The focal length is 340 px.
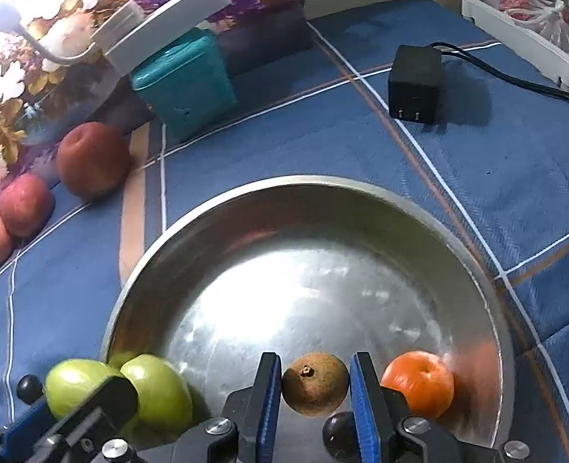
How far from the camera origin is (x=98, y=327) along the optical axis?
224mm

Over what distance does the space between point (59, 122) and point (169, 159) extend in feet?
0.557

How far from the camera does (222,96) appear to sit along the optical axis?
0.289m

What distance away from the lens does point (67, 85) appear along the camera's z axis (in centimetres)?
29.0

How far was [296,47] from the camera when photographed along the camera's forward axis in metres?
0.334

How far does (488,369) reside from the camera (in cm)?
12.4

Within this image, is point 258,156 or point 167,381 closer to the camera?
point 167,381

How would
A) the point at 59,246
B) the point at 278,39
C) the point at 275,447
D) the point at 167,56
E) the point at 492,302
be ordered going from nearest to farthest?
the point at 492,302
the point at 275,447
the point at 167,56
the point at 59,246
the point at 278,39

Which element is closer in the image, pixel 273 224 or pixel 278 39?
pixel 273 224

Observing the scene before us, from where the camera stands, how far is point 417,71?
0.713 ft

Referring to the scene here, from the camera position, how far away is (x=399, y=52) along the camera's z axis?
0.769 ft

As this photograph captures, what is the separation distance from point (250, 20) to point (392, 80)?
0.181 m

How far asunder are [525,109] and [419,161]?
0.122 metres

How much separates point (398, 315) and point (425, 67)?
18.3cm

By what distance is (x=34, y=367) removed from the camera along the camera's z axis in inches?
9.02

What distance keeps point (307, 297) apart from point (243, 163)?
124 millimetres

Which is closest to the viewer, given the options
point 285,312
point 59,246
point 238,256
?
point 285,312

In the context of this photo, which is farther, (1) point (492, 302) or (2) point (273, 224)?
(2) point (273, 224)

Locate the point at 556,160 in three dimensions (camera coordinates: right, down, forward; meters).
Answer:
(0.201, -0.063, 0.191)

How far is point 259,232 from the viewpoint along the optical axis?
0.701 feet

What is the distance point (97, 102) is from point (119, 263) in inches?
7.91

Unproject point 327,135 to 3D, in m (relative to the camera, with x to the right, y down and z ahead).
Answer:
(0.033, -0.076, 0.256)

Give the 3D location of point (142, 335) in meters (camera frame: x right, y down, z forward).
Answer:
(-0.092, 0.064, 0.196)
